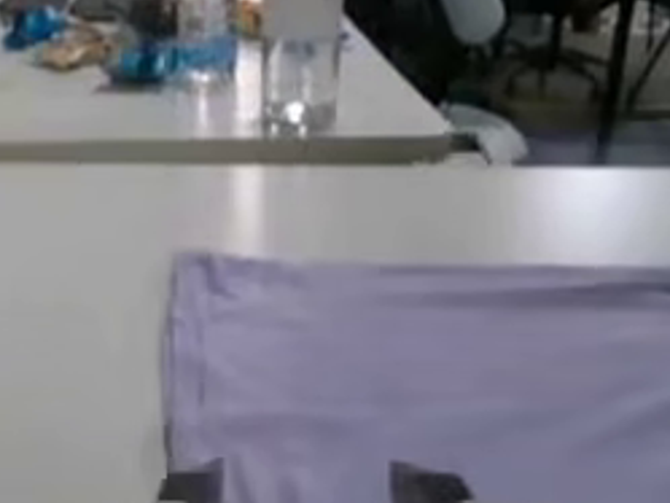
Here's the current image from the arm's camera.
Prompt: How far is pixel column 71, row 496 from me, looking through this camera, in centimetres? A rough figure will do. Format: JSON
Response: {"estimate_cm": 33}

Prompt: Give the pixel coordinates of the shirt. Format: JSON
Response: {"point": [604, 402]}

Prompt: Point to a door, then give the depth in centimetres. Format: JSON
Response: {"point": null, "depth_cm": null}

